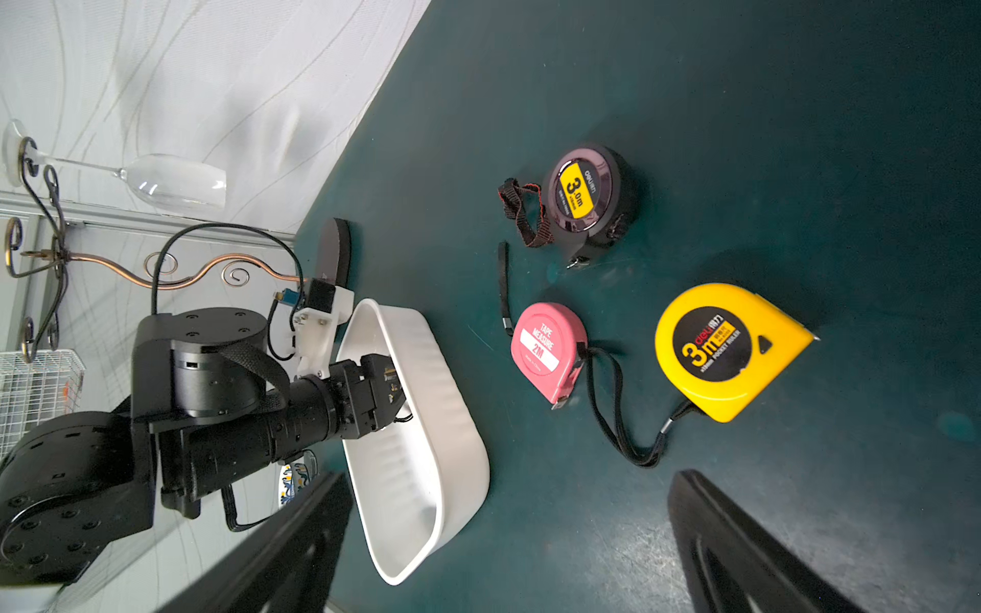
Could a parallel gripper set to 8.1 cm close around the pink case near (550, 330)?
[A] No
[B] Yes
Answer: B
